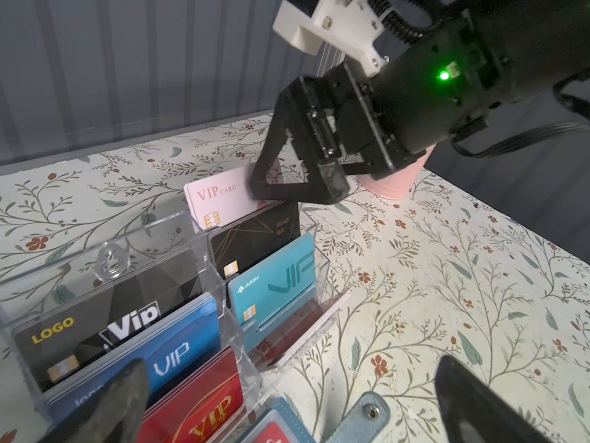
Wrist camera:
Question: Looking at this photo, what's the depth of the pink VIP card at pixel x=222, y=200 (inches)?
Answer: The depth is 8.3 inches.

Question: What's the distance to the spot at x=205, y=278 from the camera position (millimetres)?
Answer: Around 192 millimetres.

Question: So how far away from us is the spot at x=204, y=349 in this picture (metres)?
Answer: It's about 0.192 metres away.

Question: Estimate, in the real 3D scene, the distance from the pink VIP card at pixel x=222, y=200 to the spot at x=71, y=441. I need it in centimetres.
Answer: They're about 15.8 centimetres apart.

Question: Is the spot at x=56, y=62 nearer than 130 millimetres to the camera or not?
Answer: no

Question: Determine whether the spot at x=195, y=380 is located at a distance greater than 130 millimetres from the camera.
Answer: yes

